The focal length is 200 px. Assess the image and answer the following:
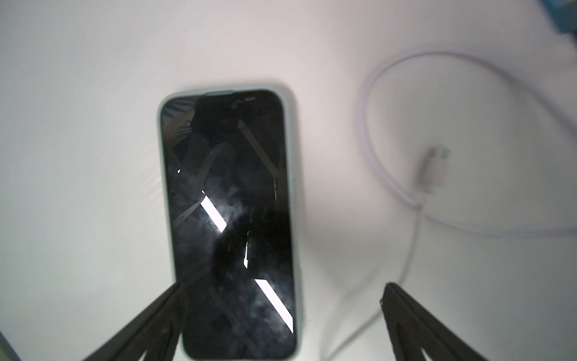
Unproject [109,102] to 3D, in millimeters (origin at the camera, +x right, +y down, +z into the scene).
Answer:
(-107, -43, 124)

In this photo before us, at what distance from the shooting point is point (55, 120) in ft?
0.416

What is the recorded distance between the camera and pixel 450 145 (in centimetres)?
11.8

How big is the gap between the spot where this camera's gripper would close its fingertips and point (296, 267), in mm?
31

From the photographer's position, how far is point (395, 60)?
11.7 cm

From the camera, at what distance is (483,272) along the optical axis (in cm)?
12.1

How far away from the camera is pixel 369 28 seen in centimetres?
11.6

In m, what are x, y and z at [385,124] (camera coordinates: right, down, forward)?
(0.060, -0.029, 0.119)

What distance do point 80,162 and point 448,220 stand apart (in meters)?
0.229

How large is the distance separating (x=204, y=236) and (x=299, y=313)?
7.4 cm

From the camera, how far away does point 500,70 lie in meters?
0.115

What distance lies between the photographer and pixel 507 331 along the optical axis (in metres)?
0.123

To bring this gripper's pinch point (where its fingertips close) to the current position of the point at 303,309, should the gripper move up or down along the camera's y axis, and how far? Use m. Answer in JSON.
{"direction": "down", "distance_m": 0.026}

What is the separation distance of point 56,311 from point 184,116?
0.152 metres

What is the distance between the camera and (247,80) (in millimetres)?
120

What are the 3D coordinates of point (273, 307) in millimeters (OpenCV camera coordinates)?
(-6, 71, 120)

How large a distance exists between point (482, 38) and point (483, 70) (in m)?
0.017

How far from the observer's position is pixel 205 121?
0.112 m

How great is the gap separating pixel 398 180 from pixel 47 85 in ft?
0.728

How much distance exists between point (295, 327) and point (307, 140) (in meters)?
0.104

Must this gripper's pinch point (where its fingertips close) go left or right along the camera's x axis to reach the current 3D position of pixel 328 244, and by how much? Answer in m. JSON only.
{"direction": "right", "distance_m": 0.027}

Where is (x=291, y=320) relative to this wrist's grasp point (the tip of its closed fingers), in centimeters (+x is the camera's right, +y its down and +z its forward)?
(0.4, 2.9, 2.5)
